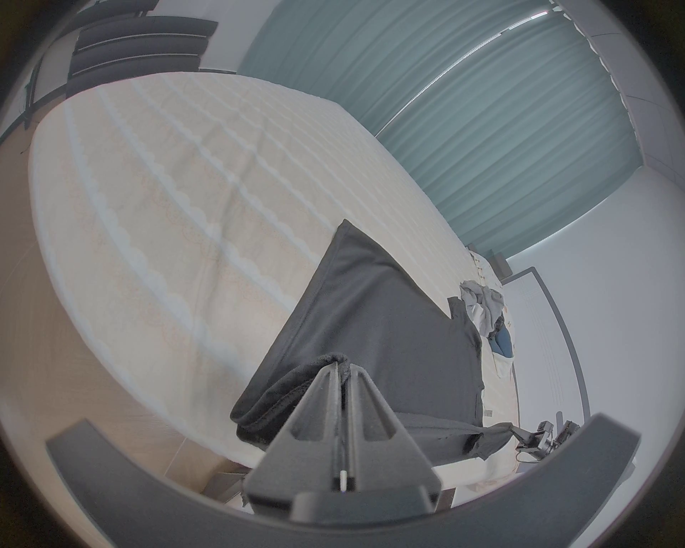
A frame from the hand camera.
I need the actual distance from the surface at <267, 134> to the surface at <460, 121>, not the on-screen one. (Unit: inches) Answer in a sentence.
As the crow flies, the surface at <267, 134> to the surface at <460, 121> is 60 in.

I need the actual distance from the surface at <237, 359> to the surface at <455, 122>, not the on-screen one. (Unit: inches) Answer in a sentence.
As the crow flies, the surface at <237, 359> to the surface at <455, 122> is 70 in.

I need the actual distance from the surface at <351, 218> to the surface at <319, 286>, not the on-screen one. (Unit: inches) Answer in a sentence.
As the crow flies, the surface at <351, 218> to the surface at <319, 286> is 7 in.

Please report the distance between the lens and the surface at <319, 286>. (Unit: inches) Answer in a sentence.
The distance from the camera to the surface at <319, 286> comes out to 9 in.

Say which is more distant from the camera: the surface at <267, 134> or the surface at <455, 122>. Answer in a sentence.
Out of the surface at <267, 134> and the surface at <455, 122>, the one further from the camera is the surface at <455, 122>.

